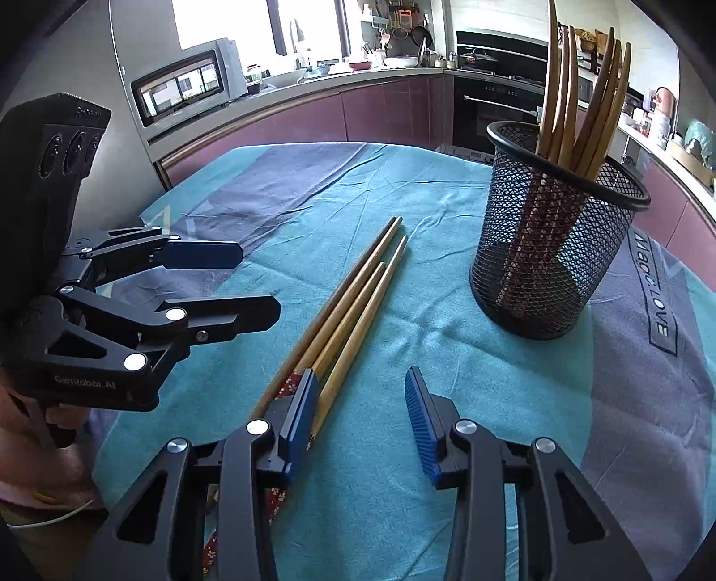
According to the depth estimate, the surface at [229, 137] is 0.531m from the camera.
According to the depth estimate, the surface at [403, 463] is 0.100m from the camera.
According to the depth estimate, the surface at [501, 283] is 0.127m from the camera.
